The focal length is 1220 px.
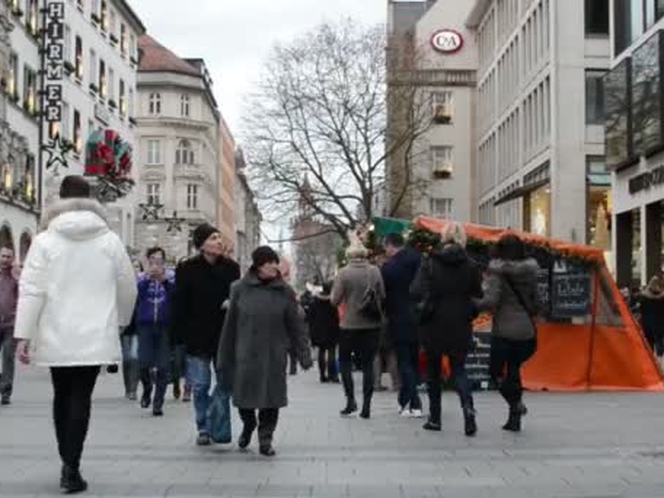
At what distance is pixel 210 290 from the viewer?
1054cm

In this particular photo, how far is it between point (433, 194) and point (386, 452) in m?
66.0

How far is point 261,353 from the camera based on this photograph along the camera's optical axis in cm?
974

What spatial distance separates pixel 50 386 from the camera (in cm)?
1808

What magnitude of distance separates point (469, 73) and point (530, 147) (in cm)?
2112

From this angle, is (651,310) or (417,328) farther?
(651,310)

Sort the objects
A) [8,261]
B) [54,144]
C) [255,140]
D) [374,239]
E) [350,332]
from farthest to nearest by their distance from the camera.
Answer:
[255,140]
[54,144]
[374,239]
[8,261]
[350,332]

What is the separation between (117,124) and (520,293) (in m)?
55.6

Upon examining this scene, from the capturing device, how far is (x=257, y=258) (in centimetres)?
982

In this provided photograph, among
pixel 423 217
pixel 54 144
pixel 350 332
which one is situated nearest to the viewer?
pixel 350 332

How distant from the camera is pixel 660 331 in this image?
26936 millimetres

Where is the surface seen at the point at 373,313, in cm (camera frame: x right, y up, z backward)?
(44, -69, -1304)

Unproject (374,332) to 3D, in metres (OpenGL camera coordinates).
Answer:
(0.46, -0.89, -13.04)

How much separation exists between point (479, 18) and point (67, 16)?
30406 millimetres

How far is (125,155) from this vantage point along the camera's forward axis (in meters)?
61.7

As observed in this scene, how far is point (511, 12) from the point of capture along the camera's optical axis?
62506 mm

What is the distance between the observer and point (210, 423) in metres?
10.4

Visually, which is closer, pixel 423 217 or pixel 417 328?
pixel 417 328

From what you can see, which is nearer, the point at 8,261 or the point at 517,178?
the point at 8,261

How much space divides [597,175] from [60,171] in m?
23.0

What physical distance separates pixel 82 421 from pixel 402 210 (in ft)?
176

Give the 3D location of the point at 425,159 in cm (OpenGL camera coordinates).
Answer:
(501, 478, -6526)

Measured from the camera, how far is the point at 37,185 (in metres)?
50.1
